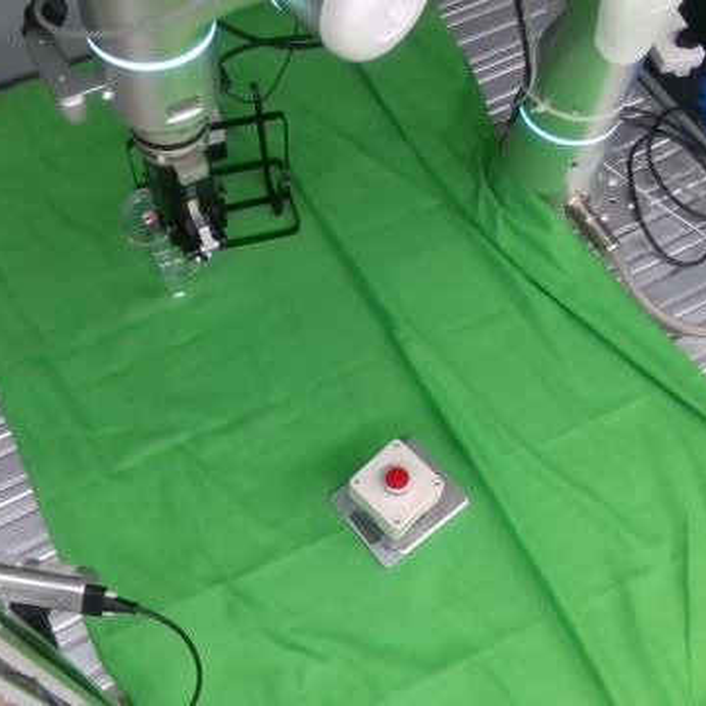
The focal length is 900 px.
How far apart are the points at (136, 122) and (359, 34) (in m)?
0.210
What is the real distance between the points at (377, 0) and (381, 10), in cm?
1.0
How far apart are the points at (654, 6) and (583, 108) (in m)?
0.146
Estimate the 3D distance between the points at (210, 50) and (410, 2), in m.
0.172
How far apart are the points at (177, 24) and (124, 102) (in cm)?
9.2
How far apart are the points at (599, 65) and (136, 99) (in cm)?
51.9
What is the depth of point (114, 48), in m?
0.667
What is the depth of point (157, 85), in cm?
69.5
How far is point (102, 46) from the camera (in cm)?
67.3
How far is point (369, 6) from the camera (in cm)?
61.5
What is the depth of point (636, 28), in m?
0.917
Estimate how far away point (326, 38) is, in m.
0.641
